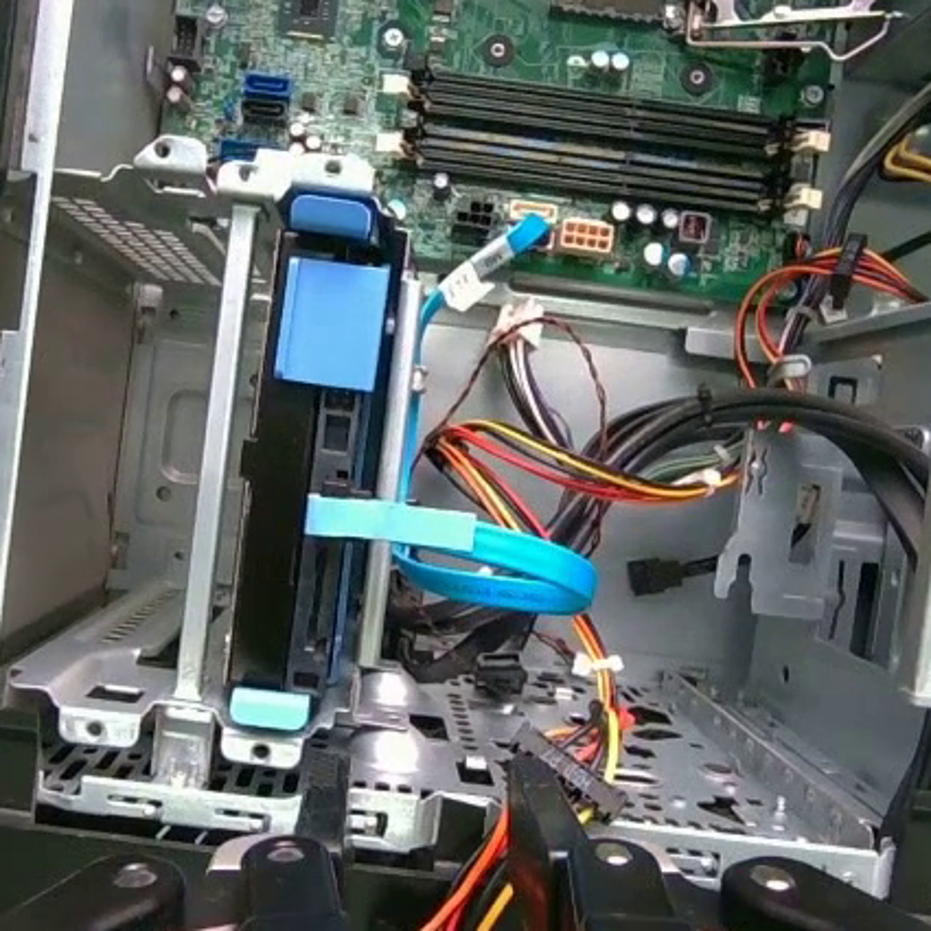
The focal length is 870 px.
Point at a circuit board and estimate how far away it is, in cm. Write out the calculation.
Position in the image: (334, 9)
Edge pixels: (175, 61), (786, 120)
Apparent size = sqrt((786 - 175)^2 + (120 - 61)^2) = 614 px
Actual size ≈ 22.4 cm
Depth = focal length * actual size / apparent size = 870 * 22.4 / 614 = 31.7 cm
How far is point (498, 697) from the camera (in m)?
0.289
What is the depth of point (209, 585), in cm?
18.7
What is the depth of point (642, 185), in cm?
31.5
